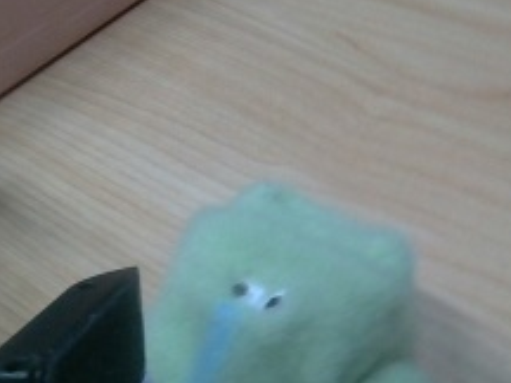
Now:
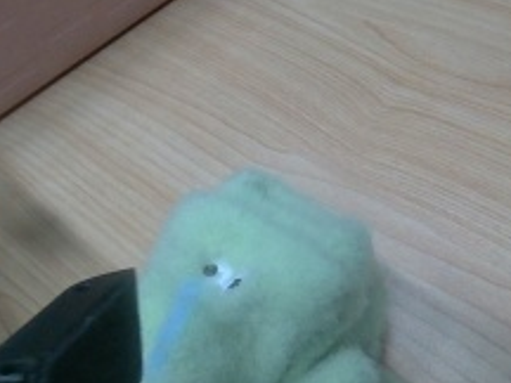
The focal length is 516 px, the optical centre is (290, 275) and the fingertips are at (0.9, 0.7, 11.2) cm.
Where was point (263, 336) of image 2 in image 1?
[312, 357]
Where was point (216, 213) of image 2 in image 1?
[239, 229]
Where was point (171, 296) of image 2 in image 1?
[204, 320]
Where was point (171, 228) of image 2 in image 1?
[190, 246]
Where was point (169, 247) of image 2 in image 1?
[191, 267]
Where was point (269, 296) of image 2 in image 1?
[317, 314]
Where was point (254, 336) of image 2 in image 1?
[302, 358]
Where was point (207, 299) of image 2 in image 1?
[246, 321]
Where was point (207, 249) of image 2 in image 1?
[235, 267]
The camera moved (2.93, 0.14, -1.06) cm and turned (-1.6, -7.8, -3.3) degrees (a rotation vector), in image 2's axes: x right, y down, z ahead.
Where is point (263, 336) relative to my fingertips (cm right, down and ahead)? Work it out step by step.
Same point in image 1: (312, 357)
Lens distortion: small
Without the rotation = (312, 357) rotated by (1.6, 7.8, 3.3) degrees = (379, 347)
Parallax in x = 379 − 263 = 116 px
Pixels from centre = 379 − 290 = 89 px
Depth = (focal length × move right − pixels from centre × move ahead) / parallax = (516 × 2.93 − 89 × (-1.06)) / 116 = (1511.88 − (-94.34)) / 116 = 1606.22 / 116 = 13.8 cm
Right of the camera = (x − centre x) × depth / focal length = (263 − 290) × 13.8 / 516 = -0.7 cm
Down from the camera = (y − centre y) × depth / focal length = (336 − 275) × 13.8 / 516 = 1.6 cm
From the fingertips = (right, down, depth) − fingertips = (-0.7, 1.6, 13.8) − (0.9, 0.7, 11.2) = (-1.6, 0.9, 2.6) cm
Would the fingertips close on that exact spot? no
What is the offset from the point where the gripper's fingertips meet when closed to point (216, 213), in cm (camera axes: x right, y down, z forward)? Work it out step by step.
Same point in image 1: (239, 229)
Lens distortion: small
Without the rotation = (239, 229) rotated by (1.6, 7.8, 3.3) degrees = (312, 214)
Parallax in x = 312 − 216 = 96 px
Pixels from centre = 312 − 290 = 22 px
Depth = (focal length × move right − pixels from centre × move ahead) / parallax = (516 × 2.93 − 22 × (-1.06)) / 96 = (1511.88 − (-23.32)) / 96 = 1535.2 / 96 = 16.0 cm
Right of the camera = (x − centre x) × depth / focal length = (216 − 290) × 16.0 / 516 = -2.3 cm
Down from the camera = (y − centre y) × depth / focal length = (213 − 275) × 16.0 / 516 = -1.9 cm
From the fingertips = (right, down, depth) − fingertips = (-2.3, -1.9, 16.0) − (0.9, 0.7, 11.2) = (-3.2, -2.6, 4.8) cm
Would the fingertips close on that exact spot? no
